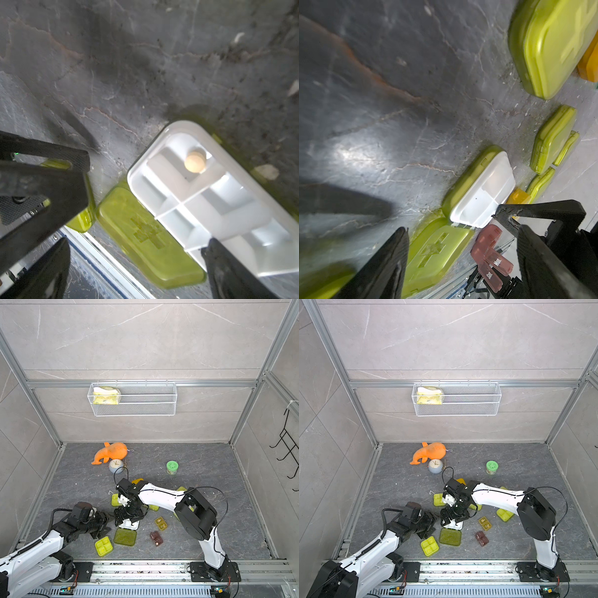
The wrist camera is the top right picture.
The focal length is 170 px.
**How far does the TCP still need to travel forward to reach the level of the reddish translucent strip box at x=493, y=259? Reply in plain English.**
To be level with the reddish translucent strip box at x=493, y=259, the gripper must still advance 0.086 m.

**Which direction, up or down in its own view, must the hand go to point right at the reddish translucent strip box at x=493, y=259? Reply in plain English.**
In the wrist camera image, pointing straight at the reddish translucent strip box at x=493, y=259 requires the gripper to move down.

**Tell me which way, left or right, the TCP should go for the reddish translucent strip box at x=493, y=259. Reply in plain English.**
Relative to the gripper, the reddish translucent strip box at x=493, y=259 is on the right.

